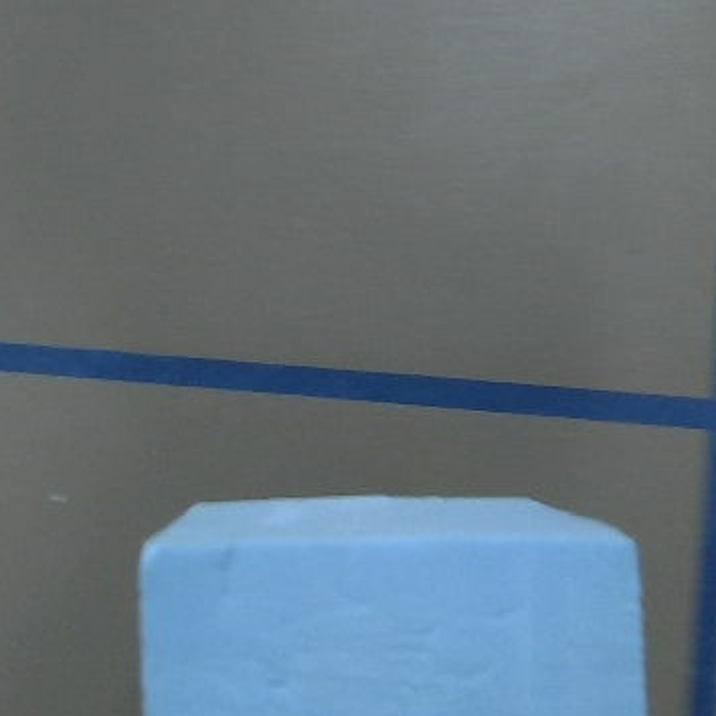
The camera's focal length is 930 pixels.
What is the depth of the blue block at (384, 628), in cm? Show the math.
Actual size ≈ 5.7 cm
Edge pixels: (142, 628), (640, 628)
Size in the image = 640 - 142 = 498 px
Depth = focal length * actual size / size in the image = 930 * 5.7 / 498 = 10.6 cm
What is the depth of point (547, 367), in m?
0.297
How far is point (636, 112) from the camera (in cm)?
31.0
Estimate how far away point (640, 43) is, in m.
0.313
